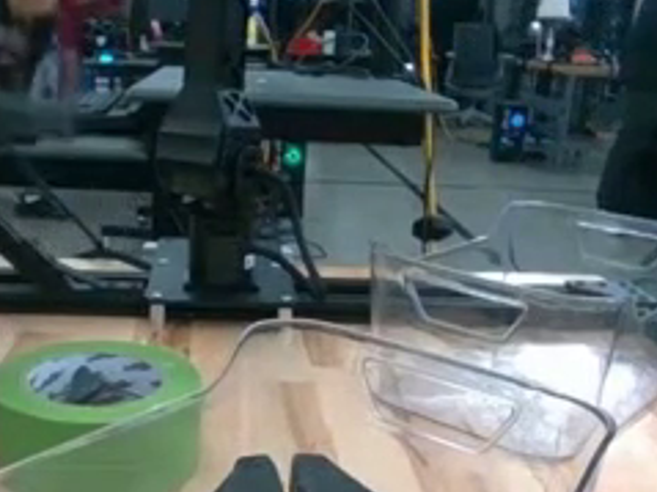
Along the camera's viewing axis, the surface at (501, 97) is 576 centimeters out.
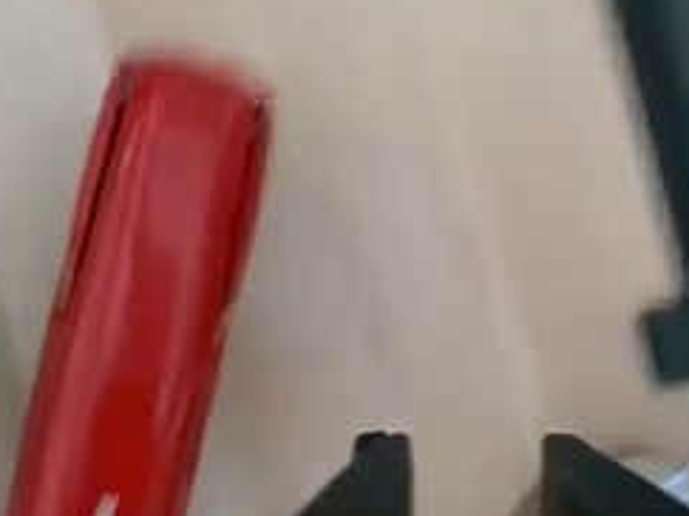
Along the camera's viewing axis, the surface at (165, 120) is 21 centimeters out.
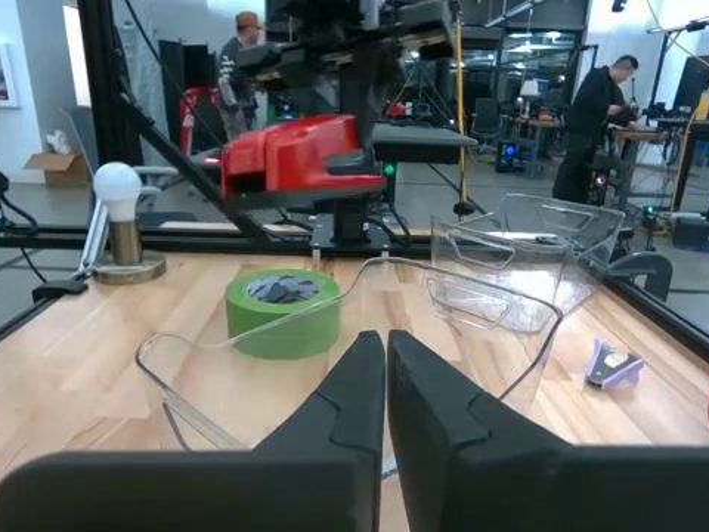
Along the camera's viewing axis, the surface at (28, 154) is 506 centimeters out.
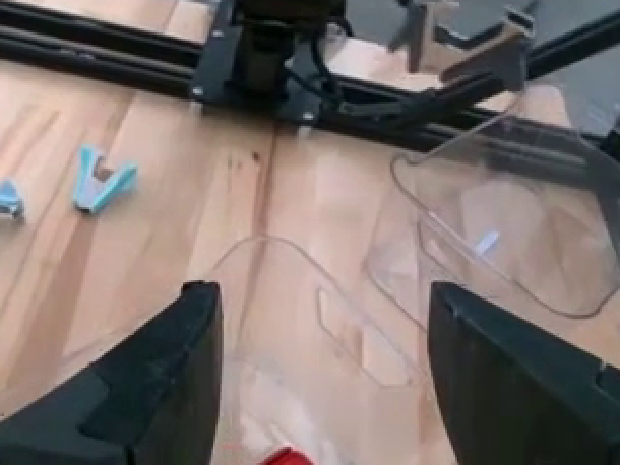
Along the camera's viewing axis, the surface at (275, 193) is 58 centimeters out.
